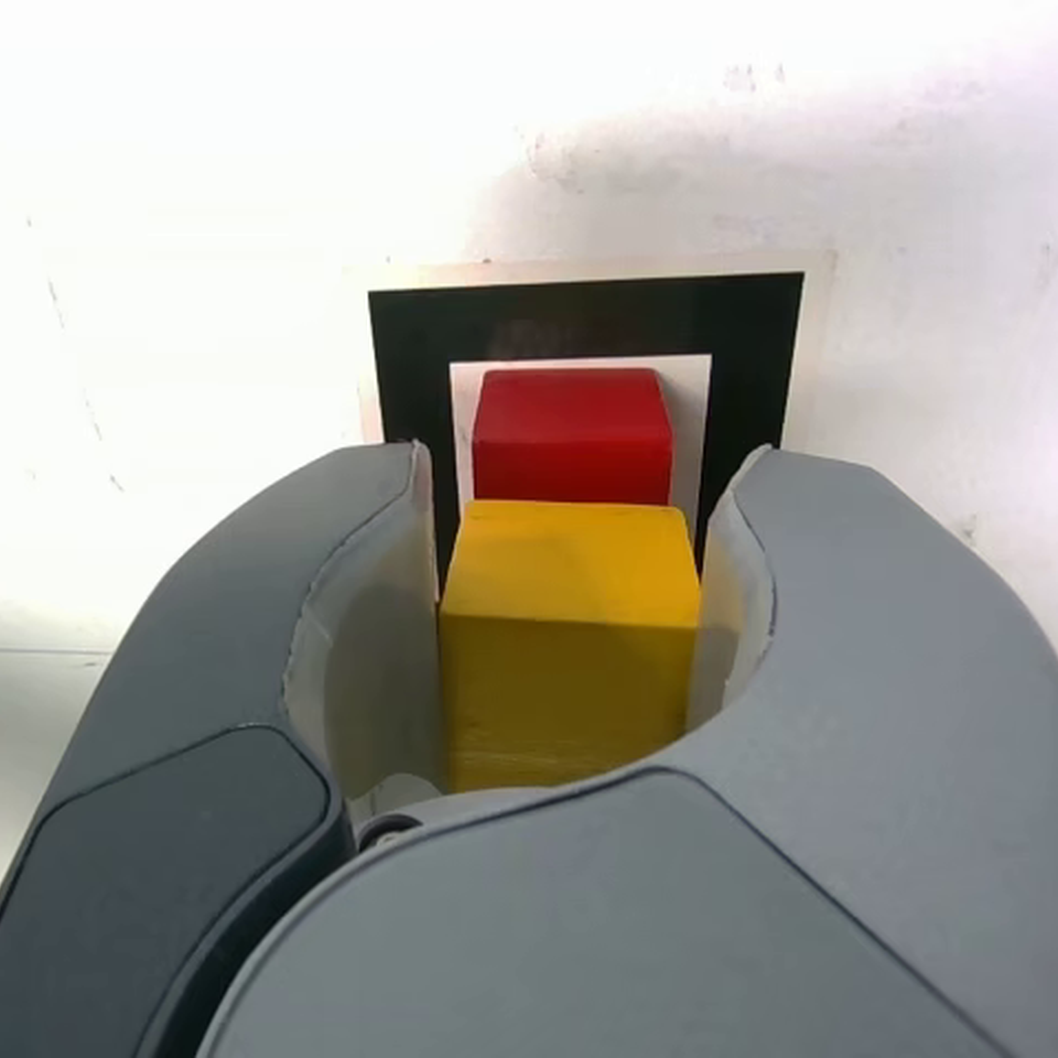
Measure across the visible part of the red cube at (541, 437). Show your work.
Actual span ≈ 4.0 cm
Edge pixels: (472, 437), (671, 437)
Span in pixels = 671 - 472 = 199 px
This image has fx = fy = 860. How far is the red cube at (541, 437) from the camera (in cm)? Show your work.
Depth = focal length · actual span / span in pixels = 860 · 4.0 / 199 = 17.3 cm
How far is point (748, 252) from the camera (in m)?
0.187
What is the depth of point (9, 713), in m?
0.291
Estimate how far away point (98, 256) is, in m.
0.205
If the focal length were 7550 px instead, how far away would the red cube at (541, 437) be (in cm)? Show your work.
Depth = focal length · actual span / span in pixels = 7550 · 4.0 / 199 = 151.8 cm
